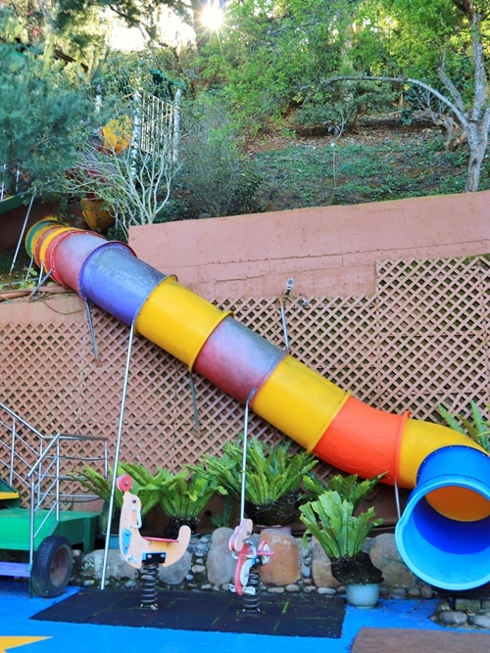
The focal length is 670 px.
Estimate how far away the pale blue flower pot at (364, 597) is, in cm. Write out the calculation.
Endpoints: (345, 595), (379, 595)
True span ≈ 28.5 cm
Apparent span = 379 − 345 = 34 px
Distance from the camera = focal length × true span ÷ apparent span = 670 × 28.5 ÷ 34 = 561.6 cm
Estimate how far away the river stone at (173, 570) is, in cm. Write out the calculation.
Endpoints: (158, 578), (191, 557)
True span ≈ 37.9 cm
Apparent span = √((191 − 158)² + (578 − 557)²) = 39 px
Distance from the camera = focal length × true span ÷ apparent span = 670 × 37.9 ÷ 39 = 651.1 cm
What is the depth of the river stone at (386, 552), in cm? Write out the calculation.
Endpoints: (378, 534), (387, 565)
True span ≈ 29.4 cm
Apparent span = √((387 − 378)² + (565 − 534)²) = 32 px
Distance from the camera = focal length × true span ÷ apparent span = 670 × 29.4 ÷ 32 = 615.6 cm
